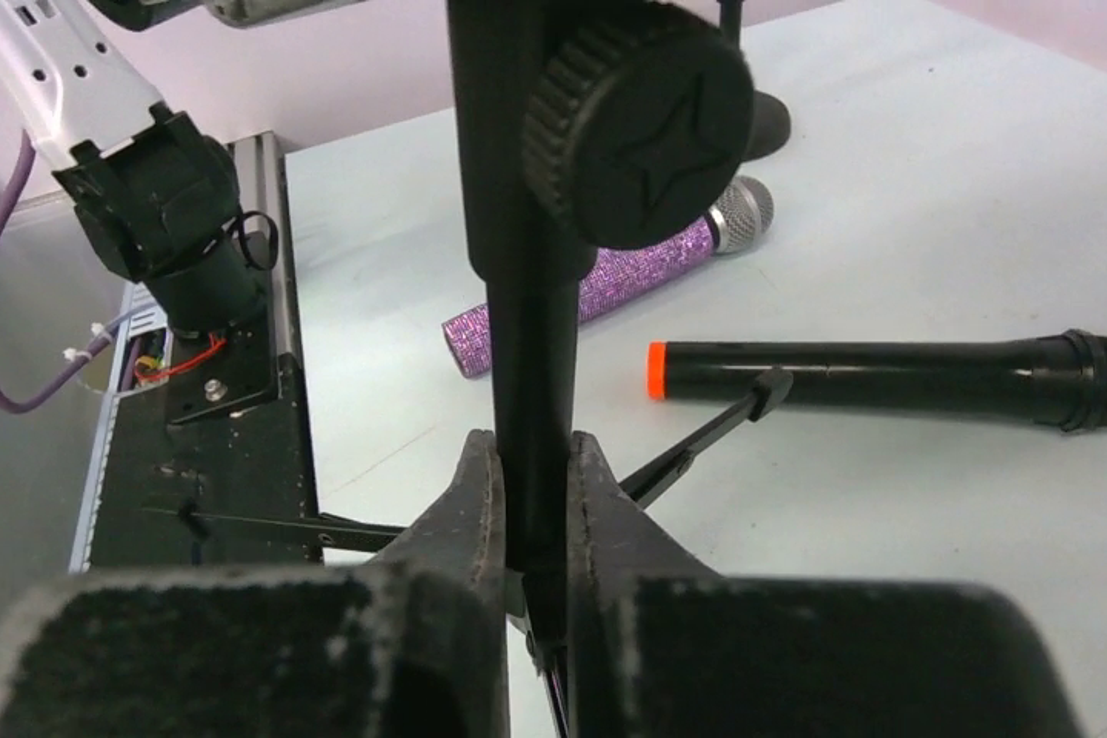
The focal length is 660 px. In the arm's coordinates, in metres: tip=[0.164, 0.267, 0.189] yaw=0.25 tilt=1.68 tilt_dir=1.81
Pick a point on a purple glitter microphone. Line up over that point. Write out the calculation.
Purple glitter microphone: at (631, 272)
Going straight down, the gripper lands at: (600, 718)
Error right in the image ≈ 0.037 m
Error up in the image ≈ 0.249 m
Image right, in the arm's axes = (cos(yaw), sin(yaw)) = (cos(0.25), sin(0.25)) = (0.969, 0.247)
Image up, in the arm's axes = (-sin(yaw), cos(yaw)) = (-0.247, 0.969)
Move = error right × image right + error up × image up = 0.037 × (0.969, 0.247) + 0.249 × (-0.247, 0.969) = (-0.026, 0.250) m
Target = tip + move = (0.164, 0.267) + (-0.026, 0.250) = (0.138, 0.517) m
Distance to move = √((-0.026)² + 0.250²) = 0.251 m
Lined up to begin with (within 0.02 m)? 0.251 ≥ 0.02, so no
